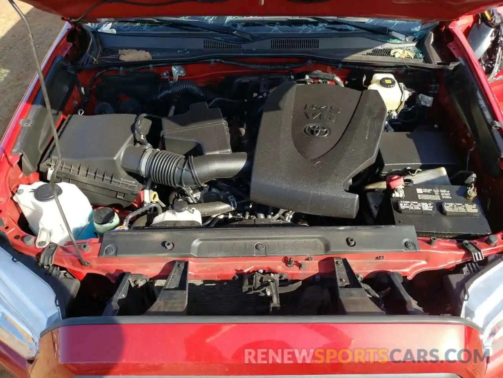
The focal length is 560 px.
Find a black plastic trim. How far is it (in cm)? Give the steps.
Location: (264, 321)
Edges: (44, 330), (475, 324)
Span in pixels = √((475 - 44)² + (330 - 324)²) = 431 px
Real span ≈ 114.9 cm
Depth = focal length · real span / span in pixels = 560 · 114.9 / 431 = 149.3 cm
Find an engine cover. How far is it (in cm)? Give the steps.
Location: (315, 147)
Edges: (273, 205), (357, 91)
Span in pixels = √((357 - 273)² + (205 - 91)²) = 142 px
Real span ≈ 46.8 cm
Depth = focal length · real span / span in pixels = 560 · 46.8 / 142 = 184.6 cm
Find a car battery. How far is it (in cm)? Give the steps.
Location: (440, 212)
Edges: (391, 201), (488, 223)
Span in pixels = √((488 - 391)² + (223 - 201)²) = 99 px
Real span ≈ 32.6 cm
Depth = focal length · real span / span in pixels = 560 · 32.6 / 99 = 184.4 cm
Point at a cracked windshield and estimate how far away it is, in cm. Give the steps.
Location: (271, 25)
Edges: (90, 25), (430, 25)
Span in pixels = 430 - 90 = 340 px
Real span ≈ 138.8 cm
Depth = focal length · real span / span in pixels = 560 · 138.8 / 340 = 228.6 cm
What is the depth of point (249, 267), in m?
1.700
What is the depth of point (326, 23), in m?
2.286
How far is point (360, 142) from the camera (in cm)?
185.3
